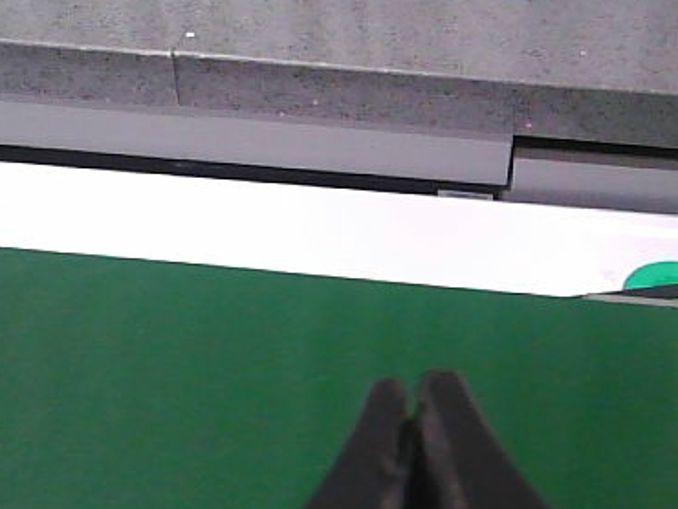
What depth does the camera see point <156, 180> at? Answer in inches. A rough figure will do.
25
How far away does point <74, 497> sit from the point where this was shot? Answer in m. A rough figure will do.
0.34
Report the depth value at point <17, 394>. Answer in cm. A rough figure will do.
38
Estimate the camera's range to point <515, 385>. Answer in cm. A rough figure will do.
38
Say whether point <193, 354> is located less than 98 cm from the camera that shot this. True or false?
true
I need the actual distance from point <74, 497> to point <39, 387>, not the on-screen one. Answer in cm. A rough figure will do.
6
